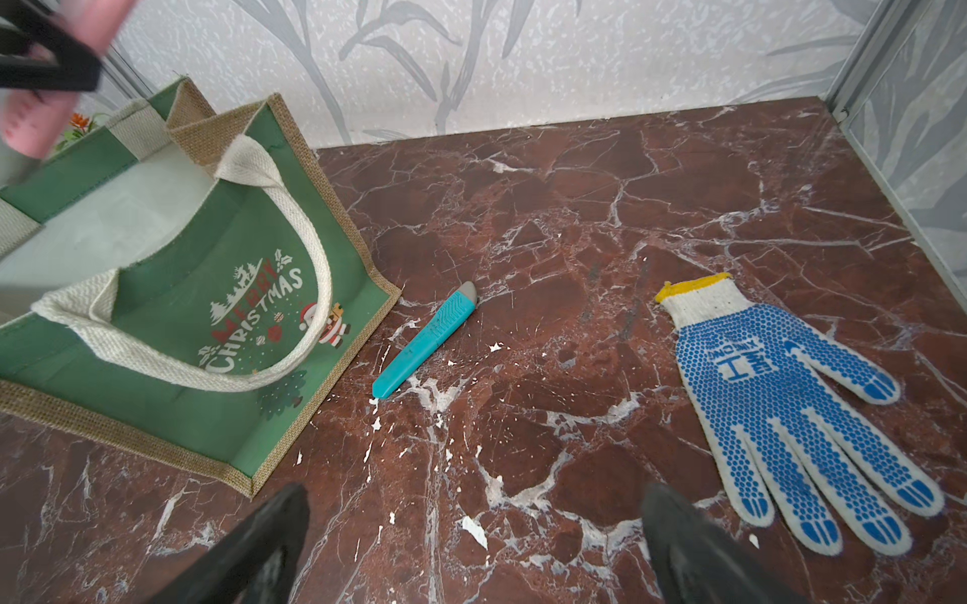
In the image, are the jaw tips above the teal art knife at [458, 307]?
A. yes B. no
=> B
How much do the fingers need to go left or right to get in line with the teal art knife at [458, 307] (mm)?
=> left 18mm
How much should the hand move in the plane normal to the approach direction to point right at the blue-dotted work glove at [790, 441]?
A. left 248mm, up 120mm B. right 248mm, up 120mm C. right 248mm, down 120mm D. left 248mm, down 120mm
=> C
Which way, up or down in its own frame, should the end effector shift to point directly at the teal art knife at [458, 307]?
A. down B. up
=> A
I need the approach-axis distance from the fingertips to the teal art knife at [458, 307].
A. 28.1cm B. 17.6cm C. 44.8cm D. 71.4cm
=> A
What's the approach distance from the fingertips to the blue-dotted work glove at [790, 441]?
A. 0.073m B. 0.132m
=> B
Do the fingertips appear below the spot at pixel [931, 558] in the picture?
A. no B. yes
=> A
